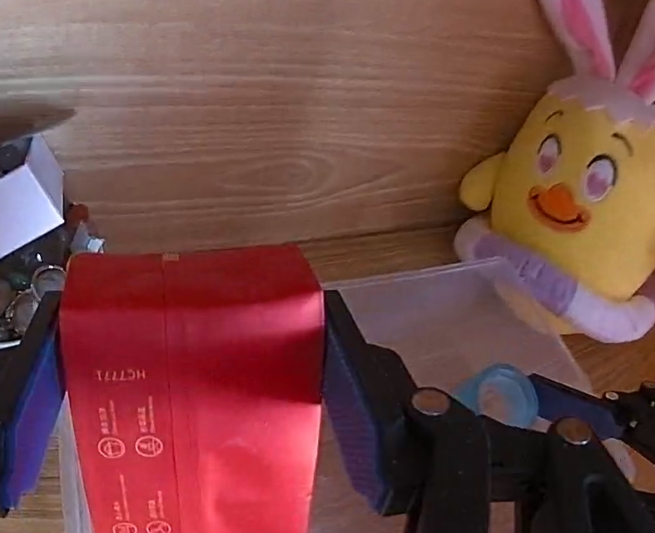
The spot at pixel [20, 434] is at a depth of 6.9 centimetres.
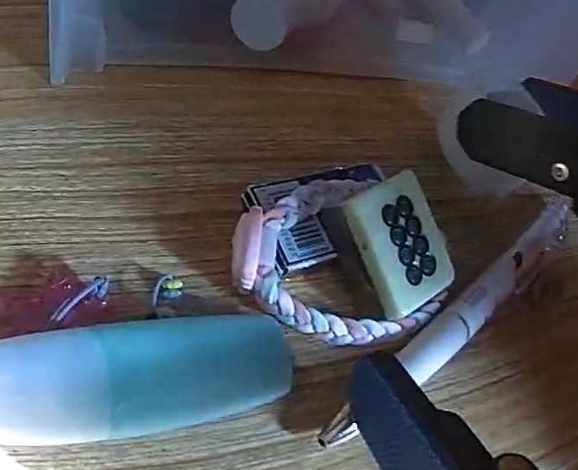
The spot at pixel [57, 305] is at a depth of 11.1 centimetres.
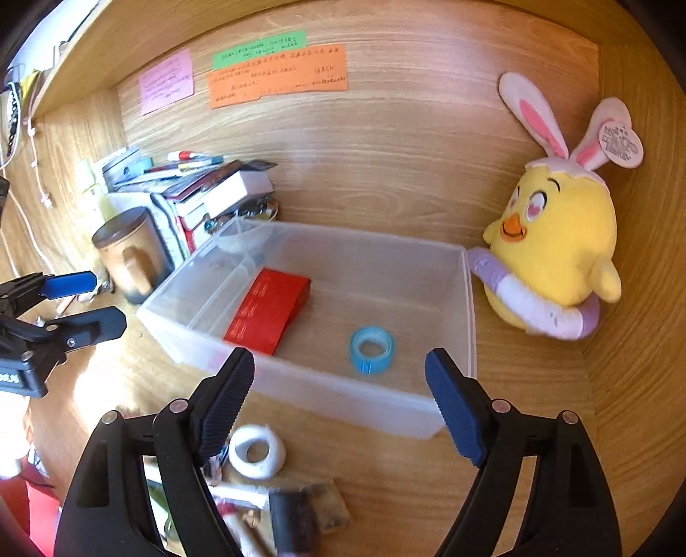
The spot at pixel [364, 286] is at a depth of 29.3 centimetres.
